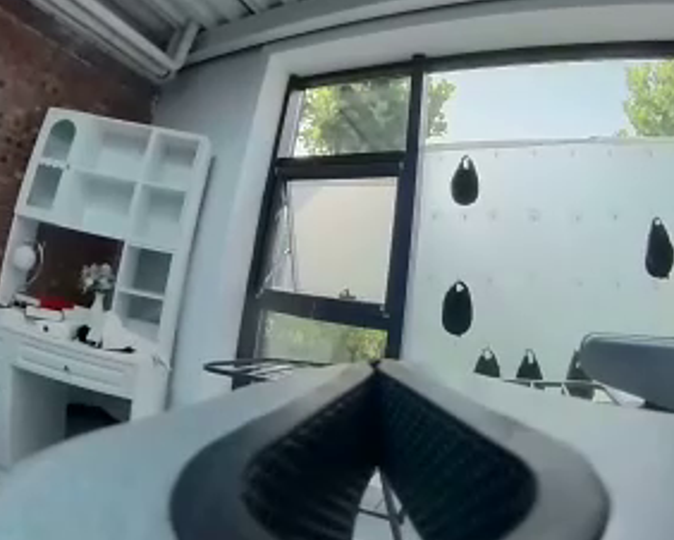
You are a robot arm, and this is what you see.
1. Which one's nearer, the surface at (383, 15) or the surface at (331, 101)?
That would be the surface at (383, 15).
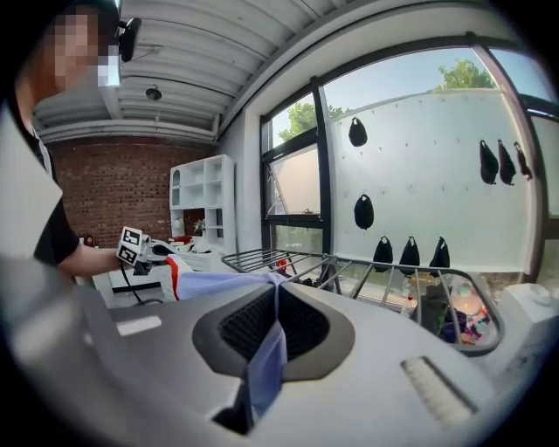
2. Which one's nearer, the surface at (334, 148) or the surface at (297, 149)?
That would be the surface at (334, 148).
